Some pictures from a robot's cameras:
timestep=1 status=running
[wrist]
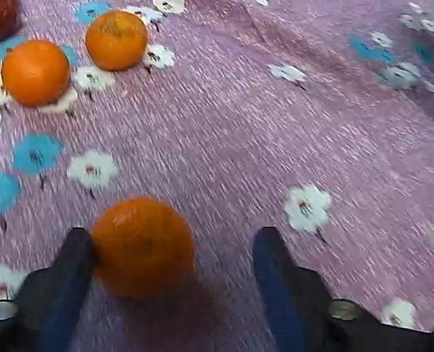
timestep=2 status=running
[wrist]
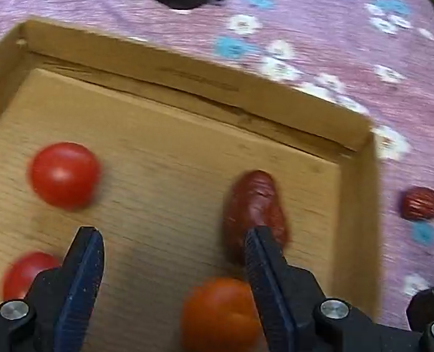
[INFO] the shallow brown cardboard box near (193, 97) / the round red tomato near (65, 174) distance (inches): 3.3
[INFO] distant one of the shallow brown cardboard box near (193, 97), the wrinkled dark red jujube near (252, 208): shallow brown cardboard box
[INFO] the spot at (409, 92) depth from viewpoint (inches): 10.0
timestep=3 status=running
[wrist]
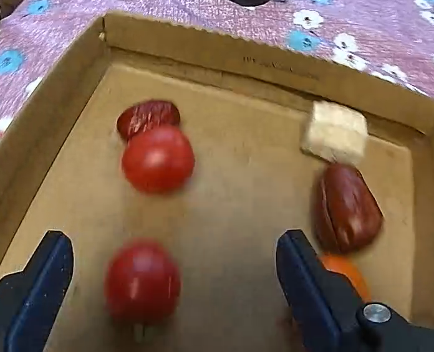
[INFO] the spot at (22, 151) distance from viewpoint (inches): 6.1
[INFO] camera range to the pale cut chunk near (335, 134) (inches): 7.3
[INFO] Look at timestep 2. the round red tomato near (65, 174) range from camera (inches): 6.1
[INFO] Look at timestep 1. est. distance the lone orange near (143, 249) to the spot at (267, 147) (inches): 3.7
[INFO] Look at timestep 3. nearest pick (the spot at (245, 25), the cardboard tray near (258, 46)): cardboard tray near (258, 46)
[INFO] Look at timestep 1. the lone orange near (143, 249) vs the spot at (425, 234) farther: spot at (425, 234)
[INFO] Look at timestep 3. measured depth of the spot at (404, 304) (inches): 6.6
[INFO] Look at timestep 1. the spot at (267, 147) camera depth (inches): 7.5
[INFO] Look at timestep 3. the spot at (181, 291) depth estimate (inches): 6.2
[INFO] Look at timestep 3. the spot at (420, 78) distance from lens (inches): 9.9
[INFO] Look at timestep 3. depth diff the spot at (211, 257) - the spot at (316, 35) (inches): -3.8
